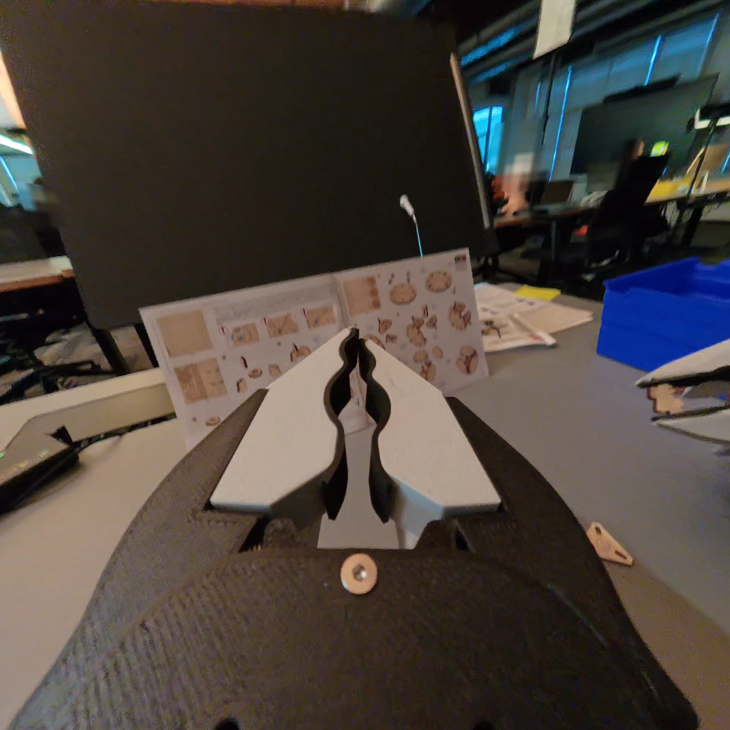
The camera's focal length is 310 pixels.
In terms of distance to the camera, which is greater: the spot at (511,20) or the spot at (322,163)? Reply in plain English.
The spot at (511,20) is further.

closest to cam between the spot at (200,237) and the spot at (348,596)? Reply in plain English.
The closer one is the spot at (348,596).

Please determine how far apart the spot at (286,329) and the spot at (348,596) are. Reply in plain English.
Roughly 27.9 centimeters.

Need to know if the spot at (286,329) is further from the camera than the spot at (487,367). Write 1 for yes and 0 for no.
0

